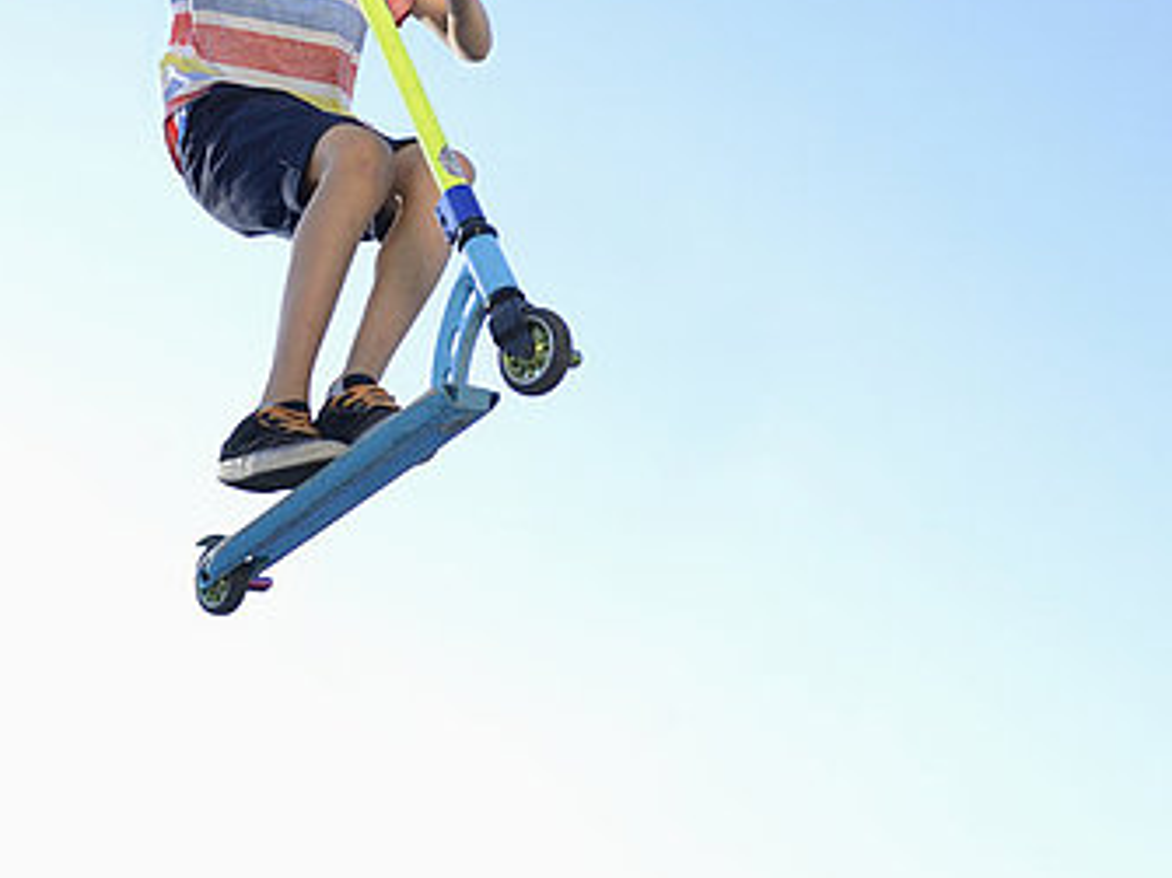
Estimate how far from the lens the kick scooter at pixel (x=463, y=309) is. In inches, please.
150.6 in
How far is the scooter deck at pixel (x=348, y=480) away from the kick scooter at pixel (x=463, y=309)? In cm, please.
31.1 cm
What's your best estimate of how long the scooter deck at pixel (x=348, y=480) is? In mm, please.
494 mm
